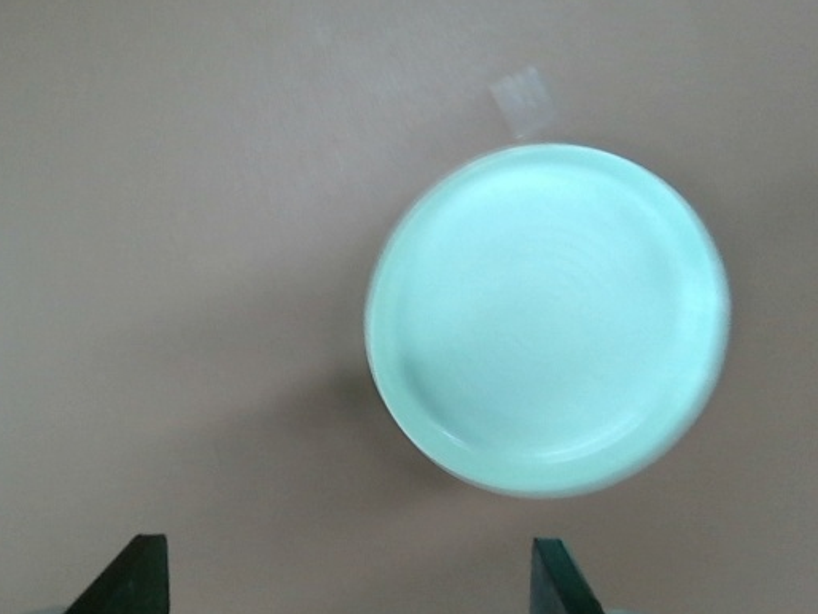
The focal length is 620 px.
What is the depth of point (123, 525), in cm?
36.2
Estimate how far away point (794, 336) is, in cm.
34.1
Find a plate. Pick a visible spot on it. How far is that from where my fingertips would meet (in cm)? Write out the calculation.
Where the fingertips would meet: at (351, 551), depth ≈ 16.4 cm
Plate: at (546, 315), depth ≈ 33.4 cm
Ahead = object depth - fingertip depth = 33.4 - 16.4 = 17.0 cm
Right of the fingertips ≈ 9.5 cm
Down from the fingertips ≈ -6.4 cm
Distance = sqrt(ahead^2 + right^2 + down^2) = sqrt(17.0^2 + 9.5^2 + (-6.4)^2) = 20.5 cm
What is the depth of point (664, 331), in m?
0.335
